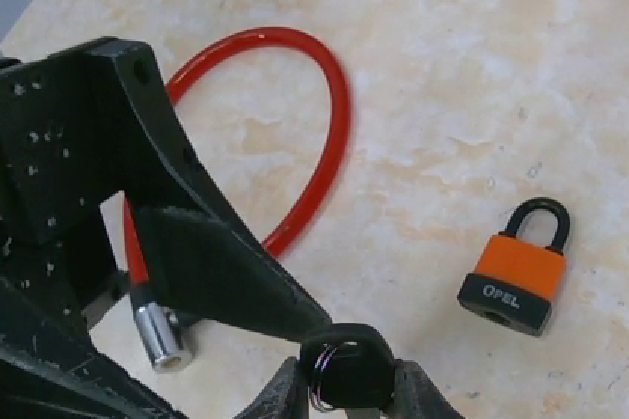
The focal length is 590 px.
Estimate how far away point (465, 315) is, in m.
0.325
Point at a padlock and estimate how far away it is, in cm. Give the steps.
Location: (510, 290)
Opposite edges: (486, 245), (561, 276)
Apparent size = √((561 − 486)² + (276 − 245)²) = 81 px
Actual size ≈ 4.1 cm
Distance from the camera = focal length × actual size ÷ apparent size = 590 × 4.1 ÷ 81 = 29.9 cm
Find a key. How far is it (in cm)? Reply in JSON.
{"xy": [346, 357], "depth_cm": 13.6}
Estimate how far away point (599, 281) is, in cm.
30.6
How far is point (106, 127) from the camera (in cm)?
19.9
